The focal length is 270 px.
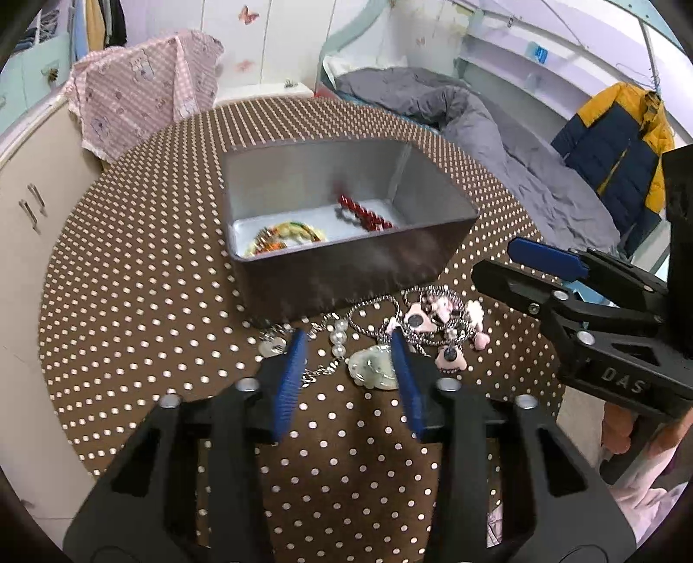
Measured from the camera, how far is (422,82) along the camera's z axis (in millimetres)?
1249

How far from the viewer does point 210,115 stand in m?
0.314

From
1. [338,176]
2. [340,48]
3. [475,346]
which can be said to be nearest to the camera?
[475,346]

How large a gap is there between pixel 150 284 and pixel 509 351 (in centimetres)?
26.8

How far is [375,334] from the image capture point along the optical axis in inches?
6.30

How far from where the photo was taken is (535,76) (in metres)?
1.045

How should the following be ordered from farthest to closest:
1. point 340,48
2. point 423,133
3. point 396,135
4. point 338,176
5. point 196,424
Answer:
point 340,48, point 423,133, point 396,135, point 338,176, point 196,424

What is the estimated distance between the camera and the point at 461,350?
0.534ft

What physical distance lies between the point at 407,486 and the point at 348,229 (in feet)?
0.614

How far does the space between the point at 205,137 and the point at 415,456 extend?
38.1cm

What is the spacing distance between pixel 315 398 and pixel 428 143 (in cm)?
36.5

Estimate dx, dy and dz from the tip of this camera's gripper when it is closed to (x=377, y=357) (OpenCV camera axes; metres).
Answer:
(0.018, 0.016, 0.016)

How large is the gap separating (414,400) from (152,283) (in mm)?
182

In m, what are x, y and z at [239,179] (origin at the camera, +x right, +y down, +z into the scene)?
(-0.074, -0.060, 0.166)

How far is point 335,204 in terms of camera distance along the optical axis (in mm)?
224

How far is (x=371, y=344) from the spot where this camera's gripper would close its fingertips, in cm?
3.5

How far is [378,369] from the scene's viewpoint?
0.465ft

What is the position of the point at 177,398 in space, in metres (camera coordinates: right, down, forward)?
(-0.054, 0.041, 0.064)

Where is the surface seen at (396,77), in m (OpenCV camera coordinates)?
(0.279, -1.093, 1.240)

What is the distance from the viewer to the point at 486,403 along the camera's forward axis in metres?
0.068

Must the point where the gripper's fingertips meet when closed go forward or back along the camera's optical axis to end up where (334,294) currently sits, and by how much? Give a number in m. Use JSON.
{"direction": "forward", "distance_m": 0.021}

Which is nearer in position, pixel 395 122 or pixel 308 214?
pixel 308 214

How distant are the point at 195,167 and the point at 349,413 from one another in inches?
10.55

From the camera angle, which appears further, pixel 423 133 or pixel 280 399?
pixel 423 133

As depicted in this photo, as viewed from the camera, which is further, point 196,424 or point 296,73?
point 296,73

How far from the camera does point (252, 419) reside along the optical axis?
0.212 feet

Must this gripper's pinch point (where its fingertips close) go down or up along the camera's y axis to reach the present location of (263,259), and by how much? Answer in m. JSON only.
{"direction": "up", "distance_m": 0.038}
